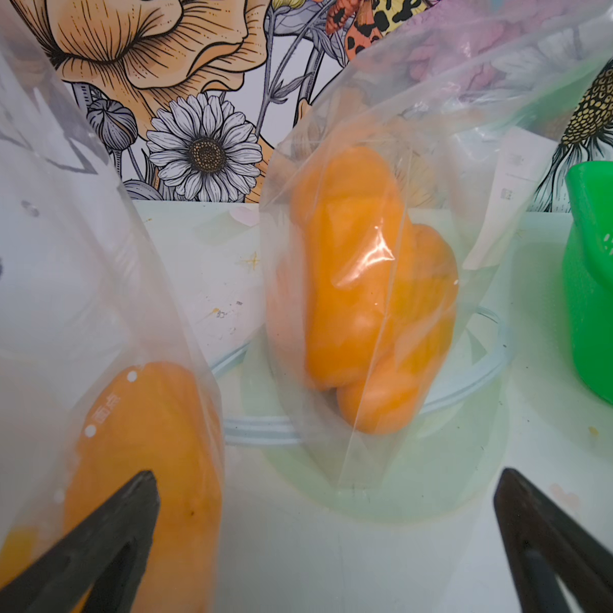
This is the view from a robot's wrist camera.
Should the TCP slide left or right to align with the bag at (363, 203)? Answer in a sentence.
Measured against the claw, the bag at (363, 203) lies right.

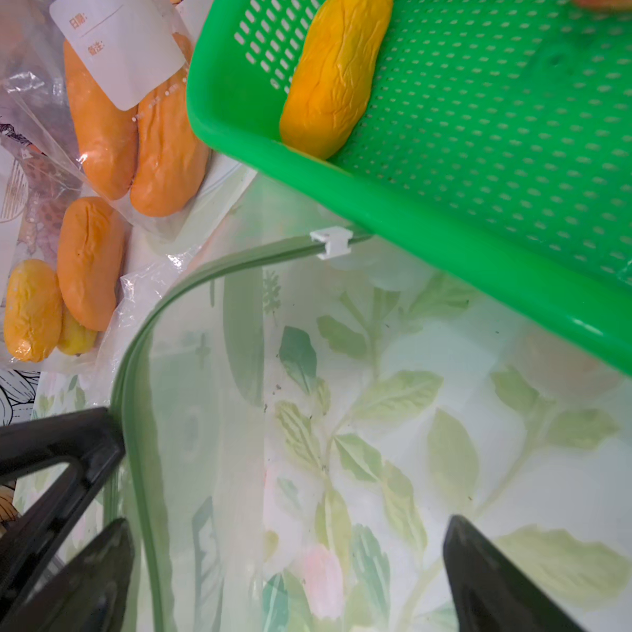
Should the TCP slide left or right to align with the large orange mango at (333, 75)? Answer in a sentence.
Measured against the claw, the large orange mango at (333, 75) lies right.

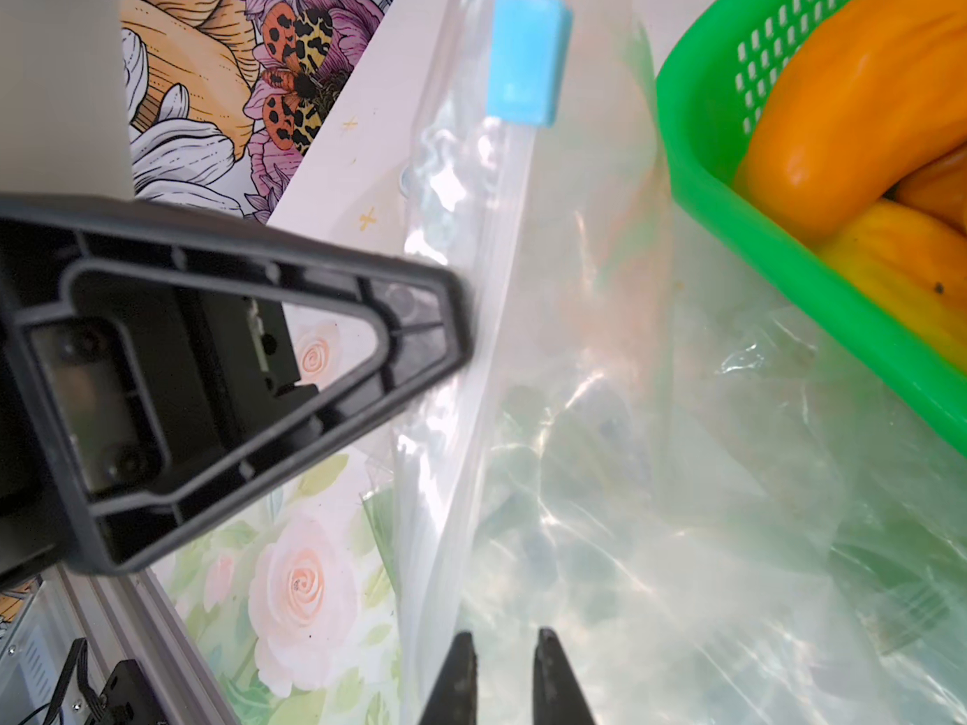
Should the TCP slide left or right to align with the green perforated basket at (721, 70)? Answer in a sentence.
Measured against the claw, the green perforated basket at (721, 70) lies right.

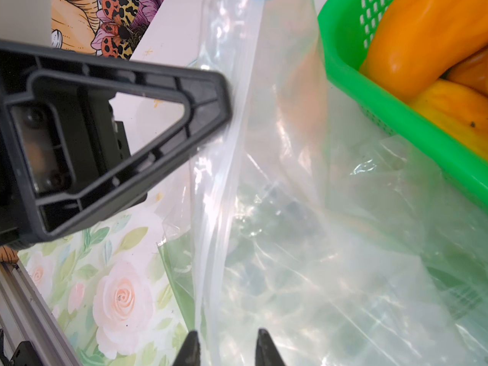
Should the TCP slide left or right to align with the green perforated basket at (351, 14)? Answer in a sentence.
Measured against the claw, the green perforated basket at (351, 14) lies right.

